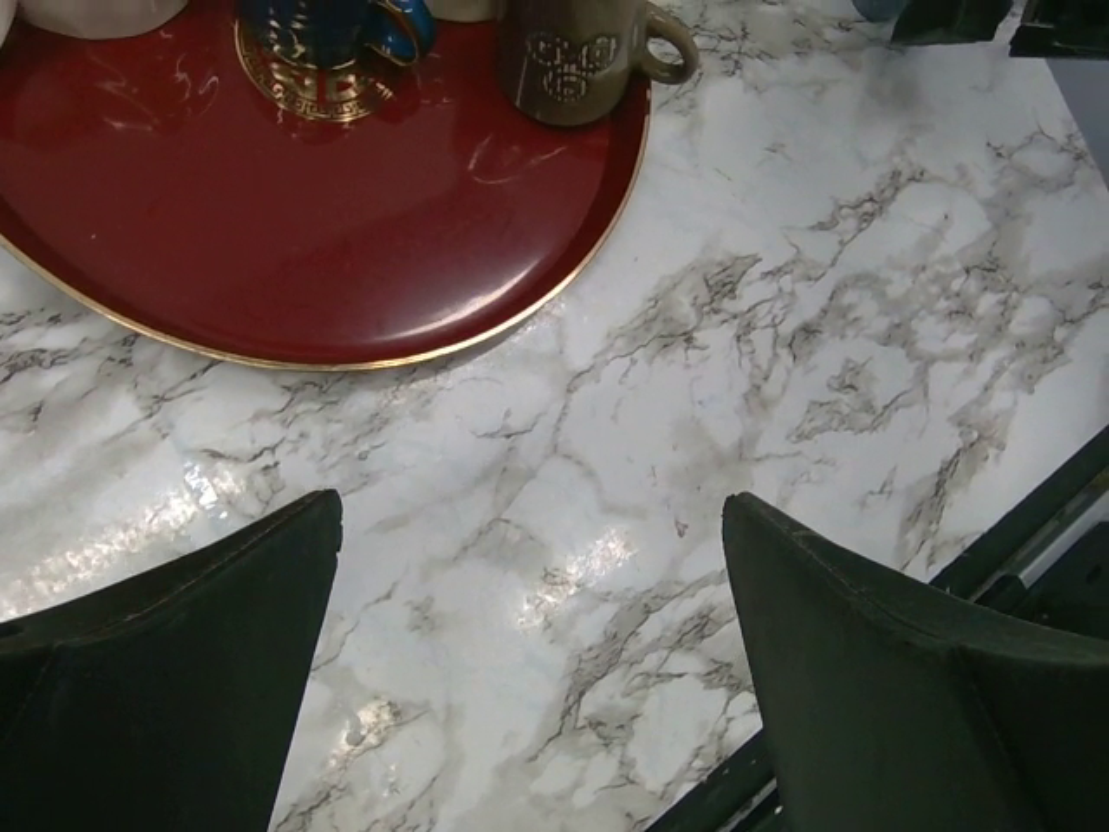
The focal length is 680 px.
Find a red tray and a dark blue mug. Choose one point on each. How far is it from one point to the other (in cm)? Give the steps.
Red tray: pixel (245, 229), depth ≈ 28.1 cm
Dark blue mug: pixel (309, 33), depth ≈ 27.6 cm
Offset in the image plane ≈ 8.4 cm
Depth offset = 28.1 − 27.6 = 0.5 cm
Straight-line distance = √(offset in the image plane² + depth offset²) = √(8.4² + 0.5²) = 8.4 cm
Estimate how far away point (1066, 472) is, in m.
0.427
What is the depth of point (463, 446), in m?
0.305
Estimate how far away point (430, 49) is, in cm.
28.9
